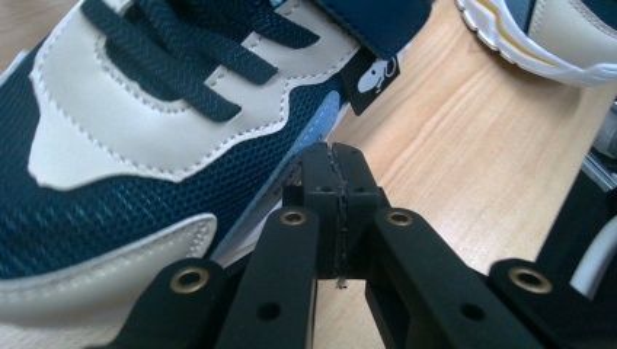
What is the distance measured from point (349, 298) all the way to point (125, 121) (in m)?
0.10

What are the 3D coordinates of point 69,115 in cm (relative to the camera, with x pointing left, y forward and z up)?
(6.5, 8.5, 1.6)

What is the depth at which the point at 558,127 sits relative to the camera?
20.4 cm

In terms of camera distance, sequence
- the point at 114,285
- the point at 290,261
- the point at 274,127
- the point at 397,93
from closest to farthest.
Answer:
the point at 290,261 < the point at 114,285 < the point at 274,127 < the point at 397,93

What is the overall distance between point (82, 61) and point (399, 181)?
13.3 cm

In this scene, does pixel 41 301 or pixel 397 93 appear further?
pixel 397 93

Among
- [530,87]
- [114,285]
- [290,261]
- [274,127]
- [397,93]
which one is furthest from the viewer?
[530,87]

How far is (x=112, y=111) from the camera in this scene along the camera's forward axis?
0.291ft

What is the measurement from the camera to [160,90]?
9.3cm

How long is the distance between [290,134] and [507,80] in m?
0.18

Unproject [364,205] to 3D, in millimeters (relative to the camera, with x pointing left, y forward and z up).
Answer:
(-15, 82, -8)

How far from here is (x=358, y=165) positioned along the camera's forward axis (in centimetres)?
9.8

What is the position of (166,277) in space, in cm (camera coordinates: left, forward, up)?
(2.7, 6.0, -2.0)

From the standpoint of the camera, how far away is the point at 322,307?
0.13m

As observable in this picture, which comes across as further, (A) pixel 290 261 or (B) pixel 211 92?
(B) pixel 211 92

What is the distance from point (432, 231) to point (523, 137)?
16.4 centimetres

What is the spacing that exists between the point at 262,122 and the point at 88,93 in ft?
0.16

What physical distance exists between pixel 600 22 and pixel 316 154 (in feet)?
0.61

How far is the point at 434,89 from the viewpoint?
0.18 meters

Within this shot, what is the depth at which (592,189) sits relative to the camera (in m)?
0.32

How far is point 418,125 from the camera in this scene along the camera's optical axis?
6.74 inches

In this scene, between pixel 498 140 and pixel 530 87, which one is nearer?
pixel 498 140

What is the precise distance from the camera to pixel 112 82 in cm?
9.0
